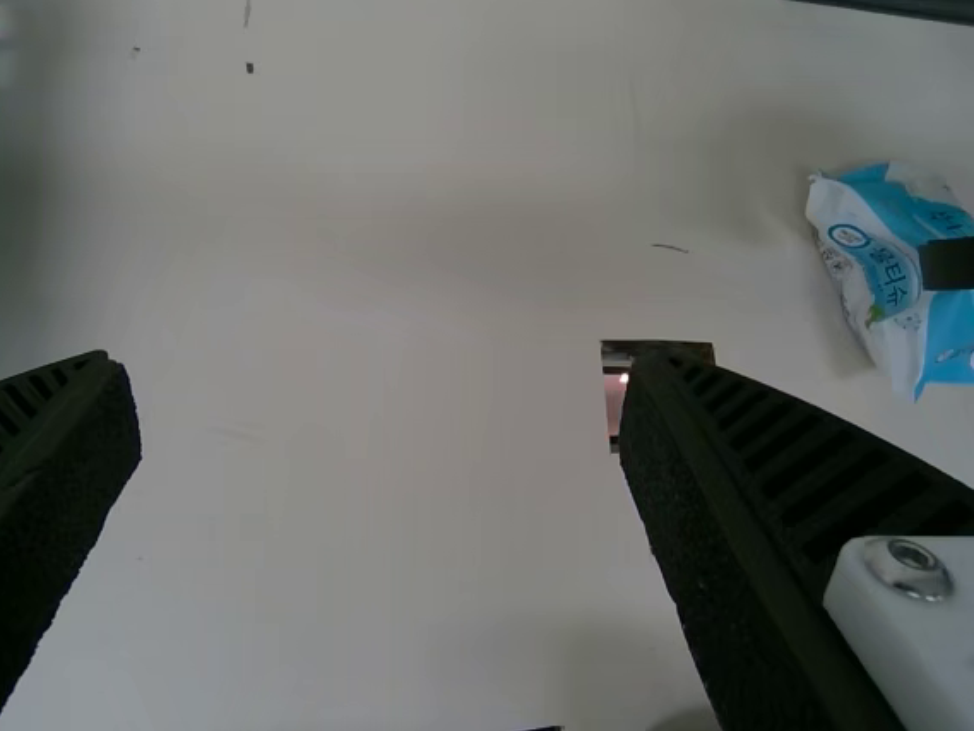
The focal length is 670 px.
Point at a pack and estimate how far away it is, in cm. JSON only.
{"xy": [889, 278], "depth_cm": 36.5}
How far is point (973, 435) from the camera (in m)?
0.402
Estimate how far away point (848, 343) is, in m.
0.399
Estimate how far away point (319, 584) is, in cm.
30.2
